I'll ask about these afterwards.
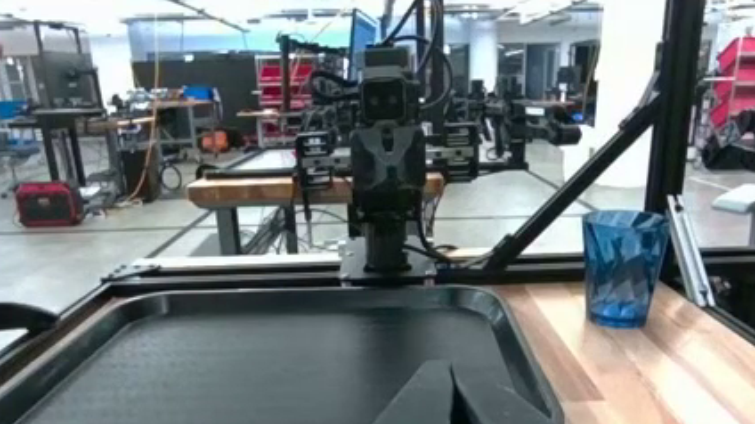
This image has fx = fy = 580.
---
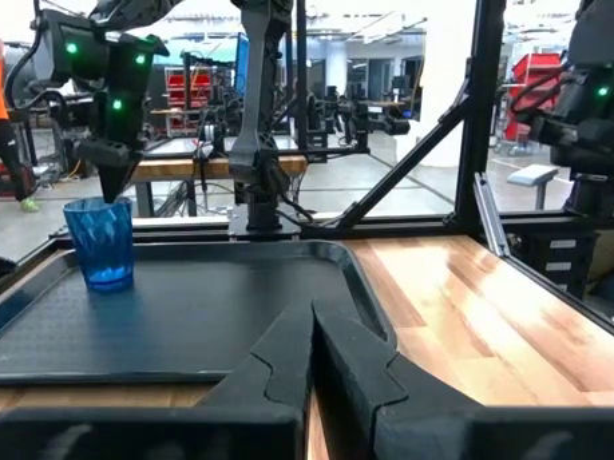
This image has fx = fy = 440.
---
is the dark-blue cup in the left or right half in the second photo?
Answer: left
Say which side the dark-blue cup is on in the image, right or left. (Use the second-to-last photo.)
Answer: right
